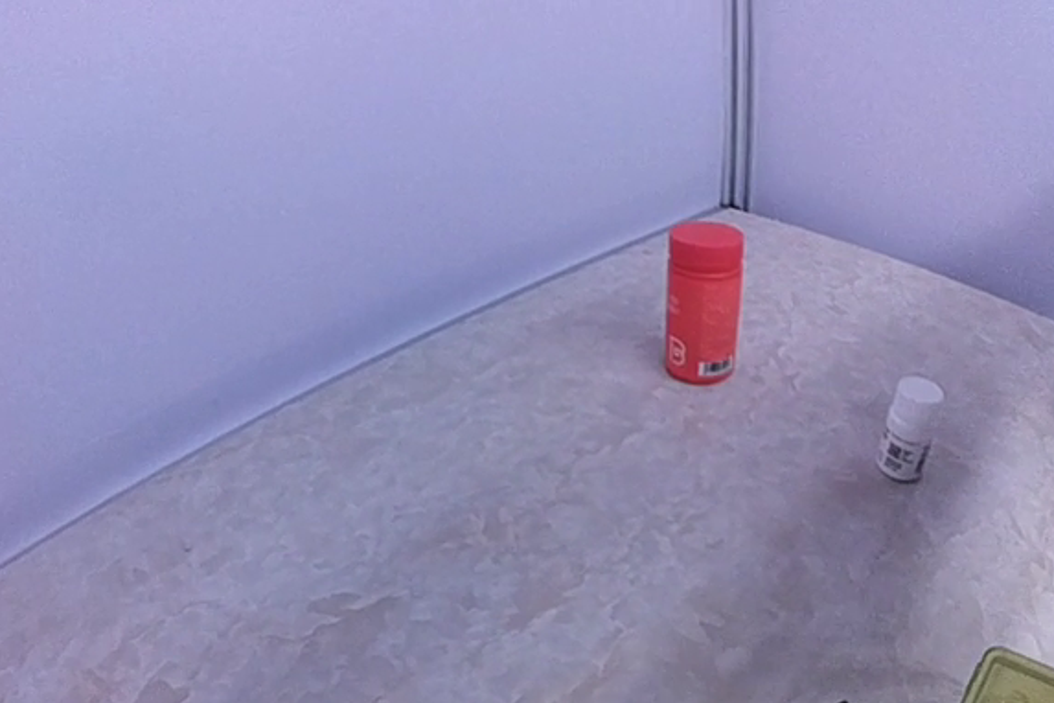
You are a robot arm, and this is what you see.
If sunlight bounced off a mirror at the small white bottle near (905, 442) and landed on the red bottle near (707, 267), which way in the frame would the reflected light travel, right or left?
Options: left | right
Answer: left
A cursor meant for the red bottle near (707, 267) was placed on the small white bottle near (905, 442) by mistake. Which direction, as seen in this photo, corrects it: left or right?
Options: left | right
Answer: left
